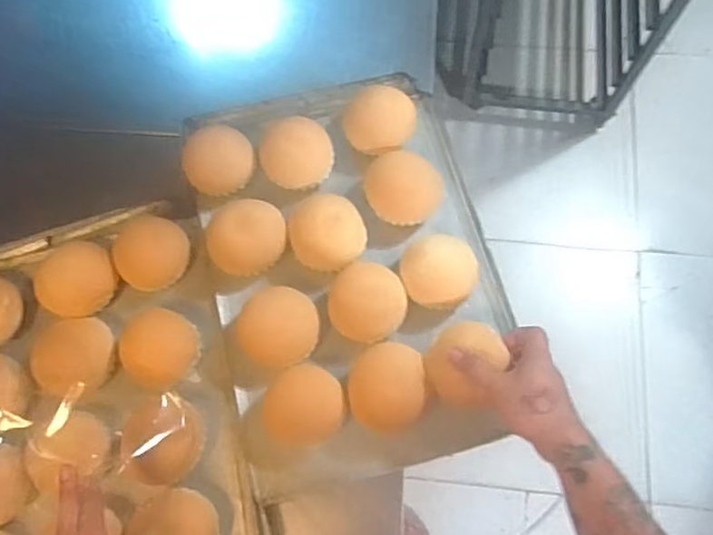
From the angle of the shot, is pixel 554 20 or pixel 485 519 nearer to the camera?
pixel 485 519

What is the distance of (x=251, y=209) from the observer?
2.272 feet

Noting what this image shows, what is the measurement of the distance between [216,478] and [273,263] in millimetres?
253

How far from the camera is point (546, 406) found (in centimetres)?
54.7

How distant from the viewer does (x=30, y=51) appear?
89.7 cm

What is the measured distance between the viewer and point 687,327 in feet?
4.64

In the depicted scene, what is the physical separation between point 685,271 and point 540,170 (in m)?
0.44

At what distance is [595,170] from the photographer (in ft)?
5.33

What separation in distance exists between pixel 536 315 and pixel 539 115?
54.5 cm

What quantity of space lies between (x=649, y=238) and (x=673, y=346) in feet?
0.97

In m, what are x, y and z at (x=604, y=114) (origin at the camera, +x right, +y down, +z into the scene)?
(0.650, -0.401, 1.576)

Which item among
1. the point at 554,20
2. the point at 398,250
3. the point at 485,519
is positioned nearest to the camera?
the point at 398,250

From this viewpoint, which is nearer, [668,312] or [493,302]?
[493,302]

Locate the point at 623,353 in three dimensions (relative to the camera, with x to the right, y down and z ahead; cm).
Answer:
(63.9, 20.5, 144.0)

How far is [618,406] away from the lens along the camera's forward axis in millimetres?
1408

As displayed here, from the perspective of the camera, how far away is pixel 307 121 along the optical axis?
766mm

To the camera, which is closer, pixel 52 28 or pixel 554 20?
pixel 52 28

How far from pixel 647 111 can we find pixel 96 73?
1400 mm

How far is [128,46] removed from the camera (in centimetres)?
88.9

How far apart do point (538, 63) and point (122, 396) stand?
4.951 feet

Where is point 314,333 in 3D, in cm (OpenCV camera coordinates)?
(-4.8, 7.5, 69.0)

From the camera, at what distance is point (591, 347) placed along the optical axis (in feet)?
4.83

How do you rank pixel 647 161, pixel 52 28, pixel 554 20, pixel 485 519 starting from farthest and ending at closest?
1. pixel 554 20
2. pixel 647 161
3. pixel 485 519
4. pixel 52 28
